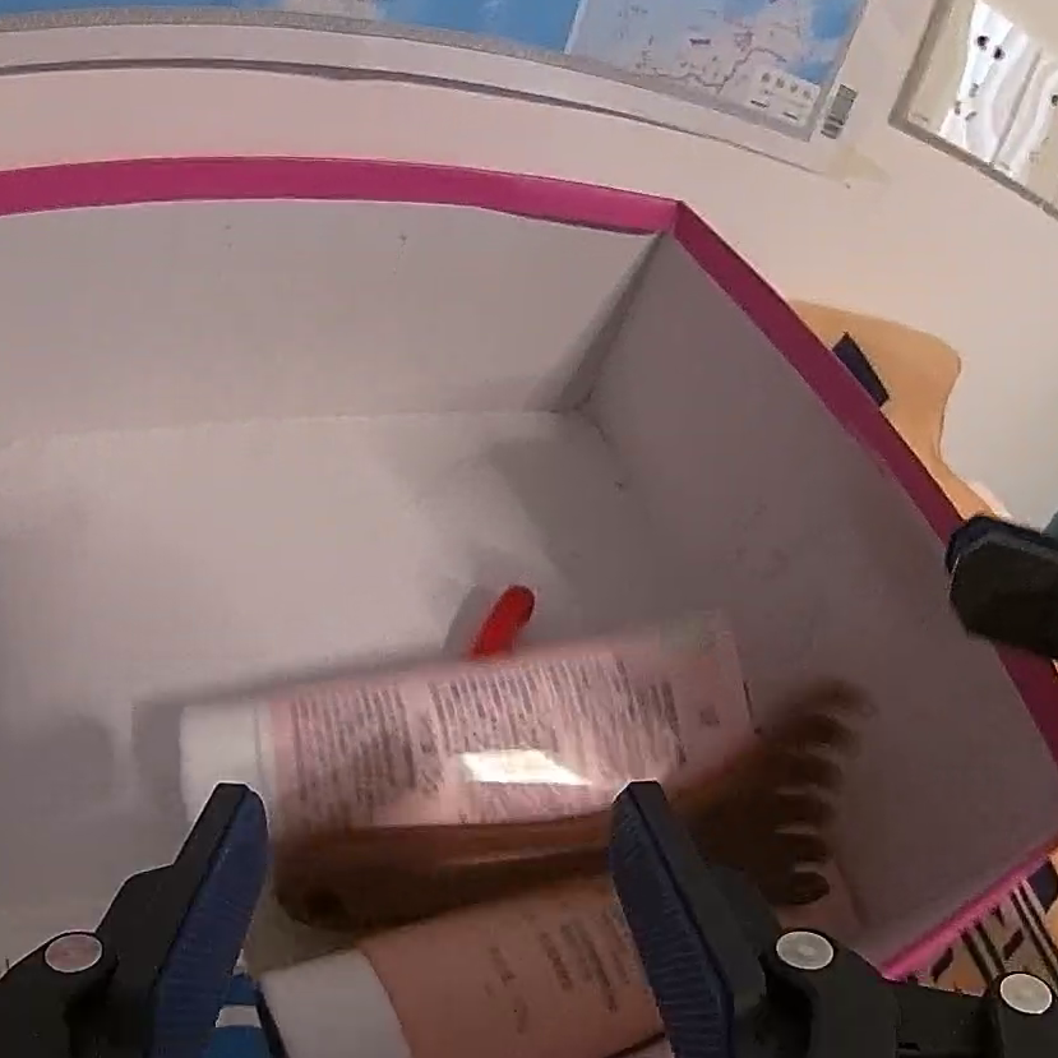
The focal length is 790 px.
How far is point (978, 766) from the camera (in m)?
0.166
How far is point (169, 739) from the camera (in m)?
0.200
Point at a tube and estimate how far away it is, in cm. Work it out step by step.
Location: (534, 734)
Edge pixels: (451, 661), (479, 822)
Apparent span = sqrt((479 - 451)^2 + (822 - 661)^2) = 163 px
True span ≈ 3.8 cm
Depth = focal length * true span / apparent span = 790 * 3.8 / 163 = 18.4 cm
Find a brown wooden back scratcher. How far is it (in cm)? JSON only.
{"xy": [327, 872], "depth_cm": 16.7}
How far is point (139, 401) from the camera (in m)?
0.253
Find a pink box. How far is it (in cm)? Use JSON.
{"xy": [23, 463], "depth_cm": 24.2}
